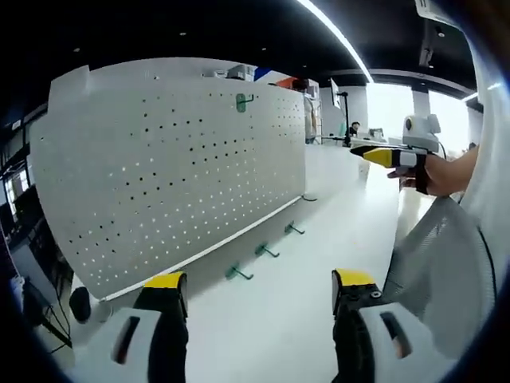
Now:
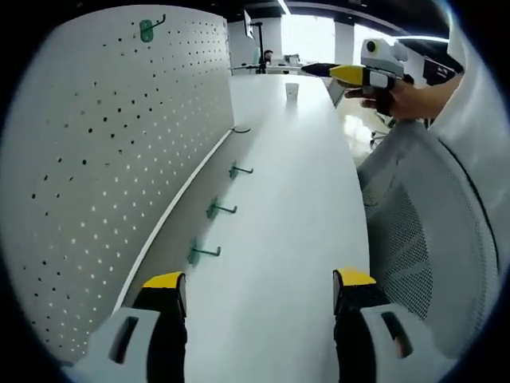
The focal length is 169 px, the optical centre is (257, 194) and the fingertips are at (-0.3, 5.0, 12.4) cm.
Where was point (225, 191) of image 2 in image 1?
[276, 240]
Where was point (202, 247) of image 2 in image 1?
[240, 269]
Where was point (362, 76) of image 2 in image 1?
[392, 158]
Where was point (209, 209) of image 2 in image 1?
[258, 248]
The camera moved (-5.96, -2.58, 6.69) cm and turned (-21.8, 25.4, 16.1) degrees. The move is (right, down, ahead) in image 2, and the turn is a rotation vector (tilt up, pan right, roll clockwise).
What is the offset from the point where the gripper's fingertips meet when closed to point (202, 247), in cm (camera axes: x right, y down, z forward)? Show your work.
In image 1: (240, 269)
Lens distortion: too large to triangulate
Estimated depth ≈ 23.9 cm
Right of the camera ≈ -8.5 cm
Down from the camera ≈ 8.0 cm
From the fingertips = (right, down, depth) − fingertips = (-8.5, 8.0, 23.9) − (-0.3, 5.0, 12.4) = (-8.2, 3.0, 11.5) cm
Is that point where the fingertips would close? no
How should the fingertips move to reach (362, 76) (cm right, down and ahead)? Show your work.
In image 1: (392, 158)
Lens distortion: too large to triangulate
Estimated depth ≈ 15.2 cm
Right of the camera ≈ 14.2 cm
Down from the camera ≈ -15.9 cm
From the fingertips = (right, down, depth) − fingertips = (14.2, -15.9, 15.2) − (-0.3, 5.0, 12.4) = (14.5, -20.9, 2.8) cm
Is that point where the fingertips would close? no
